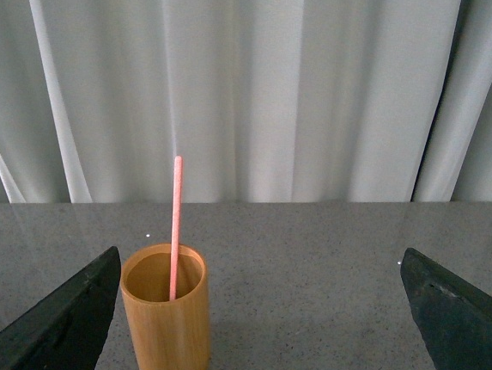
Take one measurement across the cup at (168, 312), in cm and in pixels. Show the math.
Physical span ≈ 7.5 cm
Edge pixels: (126, 314), (208, 311)
Span in the image = √((208 − 126)² + (314 − 311)²) = 82 px
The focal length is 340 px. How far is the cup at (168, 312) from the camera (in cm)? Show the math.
Depth = focal length × physical span ÷ span in the image = 340 × 7.5 ÷ 82 = 31.1 cm
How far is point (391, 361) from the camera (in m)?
0.372
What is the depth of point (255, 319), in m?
0.421
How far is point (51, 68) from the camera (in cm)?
50.6
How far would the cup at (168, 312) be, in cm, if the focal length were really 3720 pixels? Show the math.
Depth = focal length × physical span ÷ span in the image = 3720 × 7.5 ÷ 82 = 340.2 cm
